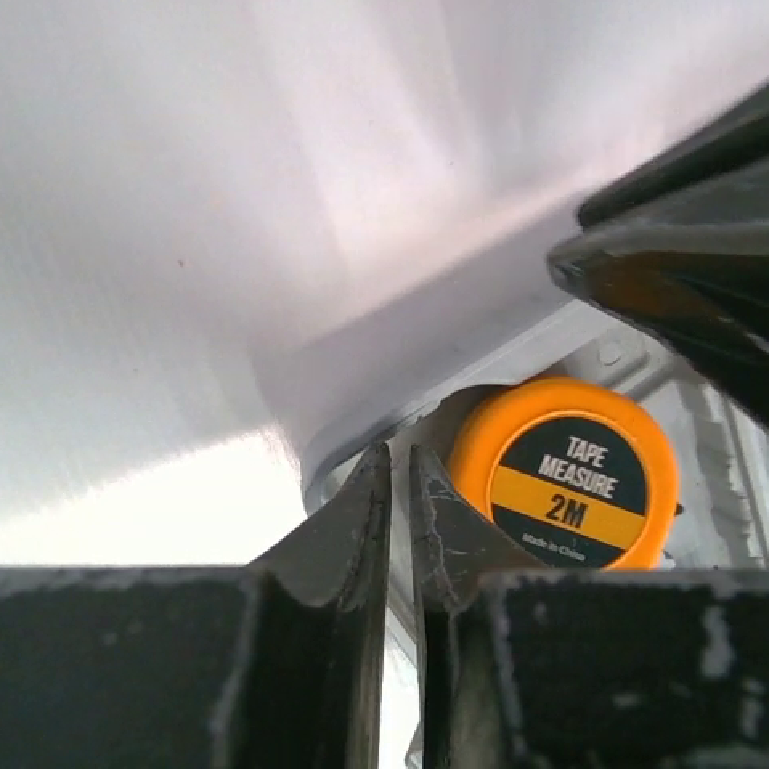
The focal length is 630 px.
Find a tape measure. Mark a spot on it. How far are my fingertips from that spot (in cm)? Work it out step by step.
Where the fingertips would meet: at (398, 462), depth ≈ 14.9 cm
Tape measure: at (557, 459), depth ≈ 15.7 cm
Forward = object depth - fingertip depth = 15.7 - 14.9 = 0.8 cm
Right of the fingertips ≈ 4.0 cm
Down from the fingertips ≈ 0.0 cm
Straight-line distance = √(forward² + right² + down²) = √(0.8² + 4.0² + 0.0²) = 4.1 cm
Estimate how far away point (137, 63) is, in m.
0.127
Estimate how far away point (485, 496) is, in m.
0.155
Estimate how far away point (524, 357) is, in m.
0.156
